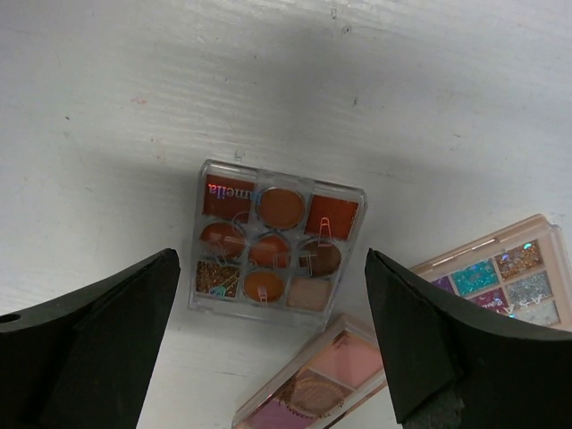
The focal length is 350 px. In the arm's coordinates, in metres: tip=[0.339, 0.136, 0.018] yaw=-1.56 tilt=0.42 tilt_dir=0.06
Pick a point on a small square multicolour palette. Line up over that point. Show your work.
Small square multicolour palette: pixel (513, 272)
Where the gripper would land: (272, 254)
Offset right in the image ≈ 0.108 m
Offset up in the image ≈ -0.007 m
Image right, in the arm's axes = (cos(yaw), sin(yaw)) = (cos(-1.56), sin(-1.56)) = (0.011, -1.000)
Image up, in the arm's axes = (-sin(yaw), cos(yaw)) = (1.000, 0.011)
Move = offset right × image right + offset up × image up = 0.108 × (0.011, -1.000) + (-0.007) × (1.000, 0.011) = (-0.006, -0.108) m
Target = tip + move = (0.339, 0.136) + (-0.006, -0.108) = (0.333, 0.028) m
Distance to move = √((-0.006)² + (-0.108)²) = 0.108 m
Lined up before the move (within 0.02 m)? 0.108 ≥ 0.02, so no
